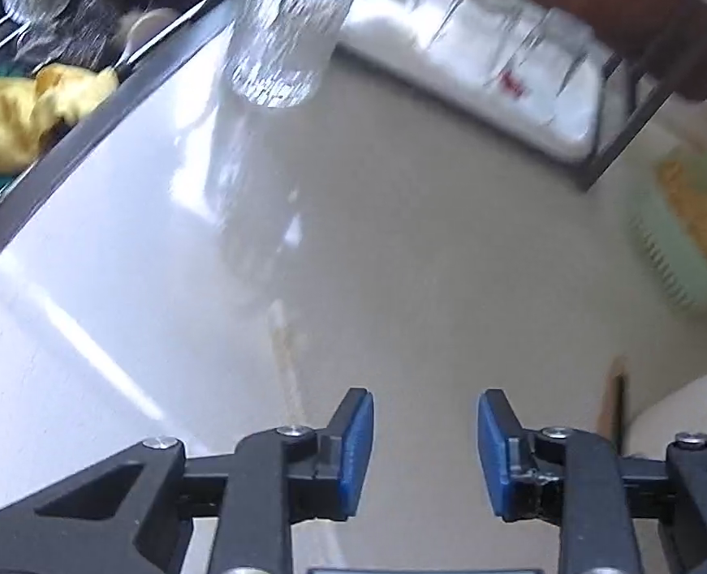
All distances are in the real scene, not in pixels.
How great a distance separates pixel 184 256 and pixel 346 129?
0.159 meters

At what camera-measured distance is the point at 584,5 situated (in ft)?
1.419

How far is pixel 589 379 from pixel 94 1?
533mm

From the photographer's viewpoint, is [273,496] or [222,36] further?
[222,36]

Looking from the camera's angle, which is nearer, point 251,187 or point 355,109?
point 251,187

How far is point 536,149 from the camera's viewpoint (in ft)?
1.518

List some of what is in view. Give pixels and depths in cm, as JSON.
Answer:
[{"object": "yellow cloth", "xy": [15, 110], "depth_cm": 41.0}]

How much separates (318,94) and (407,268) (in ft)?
0.516

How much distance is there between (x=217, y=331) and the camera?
33.1 cm

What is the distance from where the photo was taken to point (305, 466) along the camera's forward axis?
3.91 inches

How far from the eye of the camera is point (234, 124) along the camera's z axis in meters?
0.407

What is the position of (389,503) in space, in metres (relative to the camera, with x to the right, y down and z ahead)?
(0.017, 0.115, 0.307)

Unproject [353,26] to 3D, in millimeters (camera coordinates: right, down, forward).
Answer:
(-4, -214, 471)

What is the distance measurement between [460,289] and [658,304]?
17.4 centimetres

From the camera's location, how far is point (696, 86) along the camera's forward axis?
1.423 ft

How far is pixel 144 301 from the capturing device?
32.6 centimetres

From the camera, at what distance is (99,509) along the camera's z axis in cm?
8.4

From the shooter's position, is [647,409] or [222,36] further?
[222,36]
